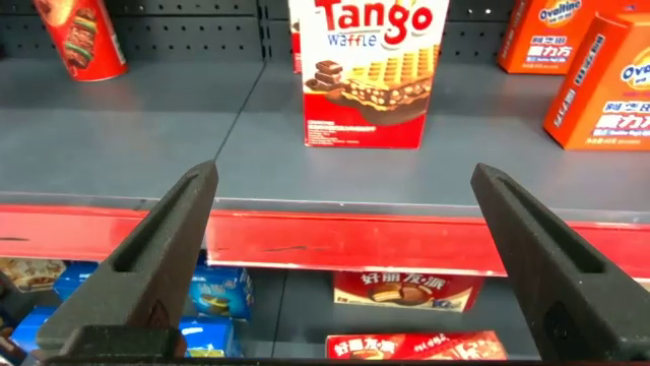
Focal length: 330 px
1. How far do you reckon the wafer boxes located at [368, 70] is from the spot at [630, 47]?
It comes to 181 millimeters.
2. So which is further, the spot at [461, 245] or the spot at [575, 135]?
The spot at [575, 135] lies farther out.
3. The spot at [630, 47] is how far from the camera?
The depth is 229 millimeters.
